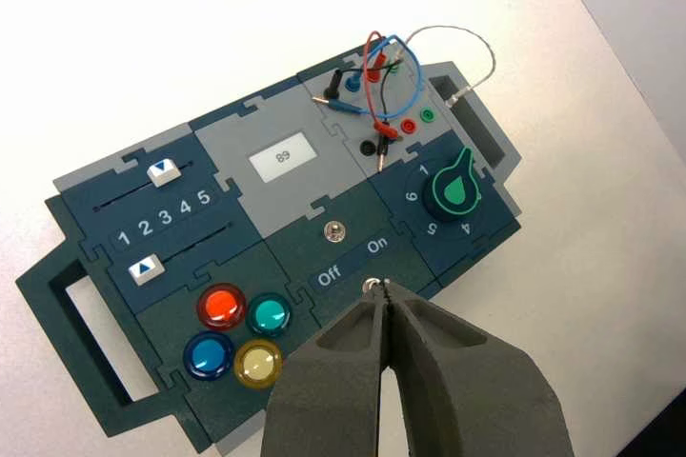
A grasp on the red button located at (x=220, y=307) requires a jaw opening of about 0.03m.
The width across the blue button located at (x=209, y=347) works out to 0.03m.
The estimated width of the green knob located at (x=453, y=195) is 0.05m.
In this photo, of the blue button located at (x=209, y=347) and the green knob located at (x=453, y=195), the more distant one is the green knob.
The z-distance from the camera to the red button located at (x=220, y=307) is 0.28m.
